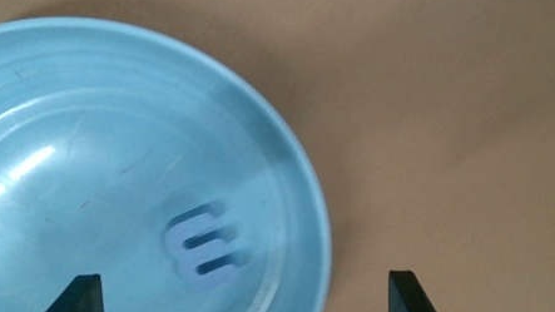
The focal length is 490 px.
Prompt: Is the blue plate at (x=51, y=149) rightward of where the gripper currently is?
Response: nope

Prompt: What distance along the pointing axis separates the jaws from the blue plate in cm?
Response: 4.6 cm

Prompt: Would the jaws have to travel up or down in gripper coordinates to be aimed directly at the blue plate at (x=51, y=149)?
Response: up

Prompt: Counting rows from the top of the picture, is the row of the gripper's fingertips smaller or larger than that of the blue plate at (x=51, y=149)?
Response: larger

